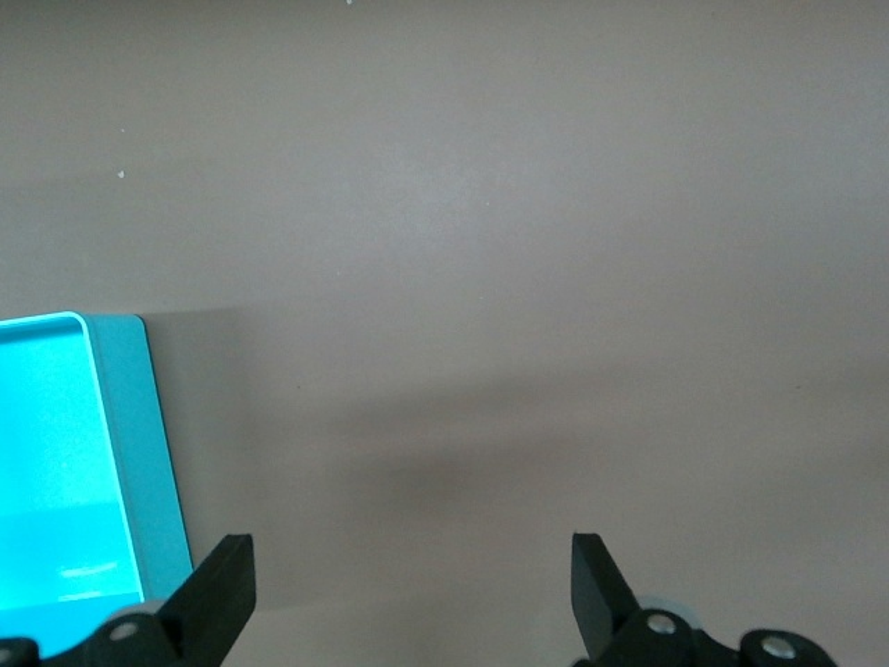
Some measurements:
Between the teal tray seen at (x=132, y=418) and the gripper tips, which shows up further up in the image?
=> the teal tray seen at (x=132, y=418)
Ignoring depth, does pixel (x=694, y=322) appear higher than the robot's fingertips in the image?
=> yes
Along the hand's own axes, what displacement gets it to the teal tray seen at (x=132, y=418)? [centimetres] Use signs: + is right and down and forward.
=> -28.7, 4.2, 33.4
